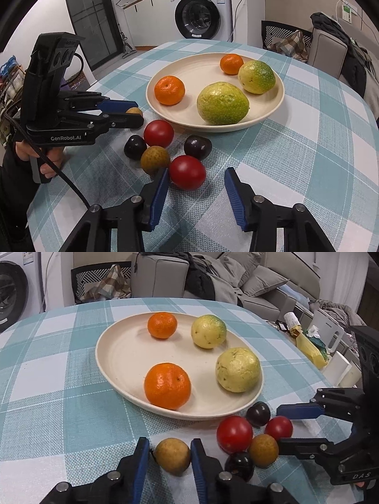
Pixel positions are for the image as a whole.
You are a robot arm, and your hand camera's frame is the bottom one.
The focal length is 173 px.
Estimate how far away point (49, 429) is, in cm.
12.6
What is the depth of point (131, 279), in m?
1.183
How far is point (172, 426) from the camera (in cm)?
15.0
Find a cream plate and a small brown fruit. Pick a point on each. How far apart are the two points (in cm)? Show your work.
Cream plate: at (115, 362), depth ≈ 18.4 cm
Small brown fruit: at (172, 457), depth ≈ 10.8 cm
Offset in the image plane ≈ 10.0 cm
Depth offset = 18.4 - 10.8 = 7.6 cm
Total distance = sqrt(offset in the image plane^2 + depth offset^2) = sqrt(10.0^2 + 7.6^2) = 12.6 cm
